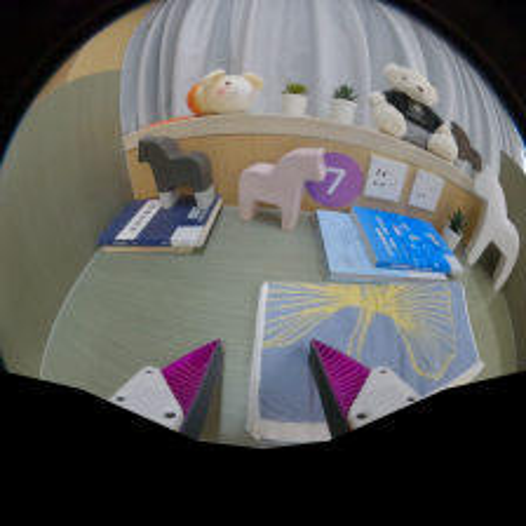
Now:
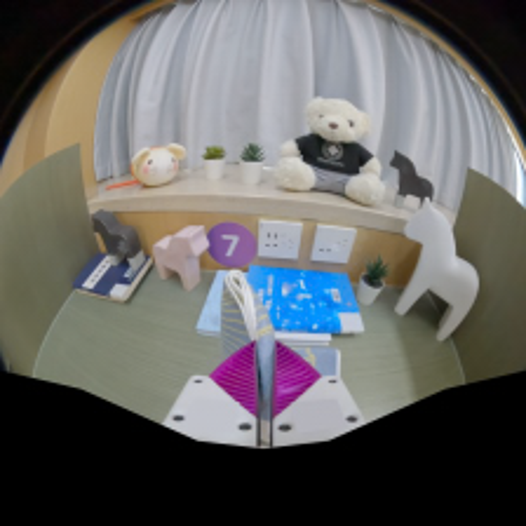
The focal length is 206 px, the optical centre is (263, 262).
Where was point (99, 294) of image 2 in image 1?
[147, 246]
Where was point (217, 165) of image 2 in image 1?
[301, 101]
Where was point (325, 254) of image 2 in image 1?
[420, 200]
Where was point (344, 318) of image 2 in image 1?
[449, 259]
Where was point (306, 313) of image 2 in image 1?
[424, 253]
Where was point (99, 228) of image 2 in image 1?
[150, 156]
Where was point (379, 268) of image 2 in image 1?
[459, 218]
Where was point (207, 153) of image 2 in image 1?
[290, 88]
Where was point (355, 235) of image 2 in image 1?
[442, 186]
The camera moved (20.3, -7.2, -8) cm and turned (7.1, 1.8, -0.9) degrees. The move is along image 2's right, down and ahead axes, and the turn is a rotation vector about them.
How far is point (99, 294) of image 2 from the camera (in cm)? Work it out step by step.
In image 1: (147, 246)
Lens distortion: too large to triangulate
Depth ≈ 37.9 cm
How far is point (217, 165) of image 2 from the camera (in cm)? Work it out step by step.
In image 1: (301, 101)
Lens distortion: too large to triangulate
Depth ≈ 48.1 cm
